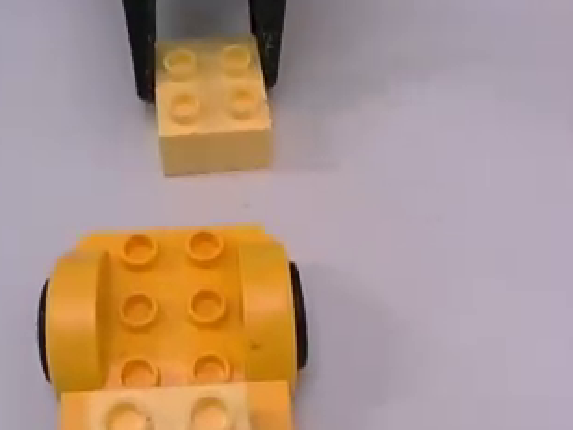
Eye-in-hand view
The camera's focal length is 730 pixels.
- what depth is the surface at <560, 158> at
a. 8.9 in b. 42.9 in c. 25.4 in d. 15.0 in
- a. 8.9 in
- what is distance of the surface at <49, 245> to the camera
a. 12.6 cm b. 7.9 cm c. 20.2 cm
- c. 20.2 cm
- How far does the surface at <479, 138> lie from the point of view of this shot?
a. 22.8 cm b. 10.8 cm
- a. 22.8 cm
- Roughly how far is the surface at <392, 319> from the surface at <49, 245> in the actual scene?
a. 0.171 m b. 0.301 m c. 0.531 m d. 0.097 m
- d. 0.097 m
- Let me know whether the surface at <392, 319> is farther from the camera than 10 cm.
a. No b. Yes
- b. Yes
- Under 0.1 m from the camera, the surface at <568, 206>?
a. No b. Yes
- a. No
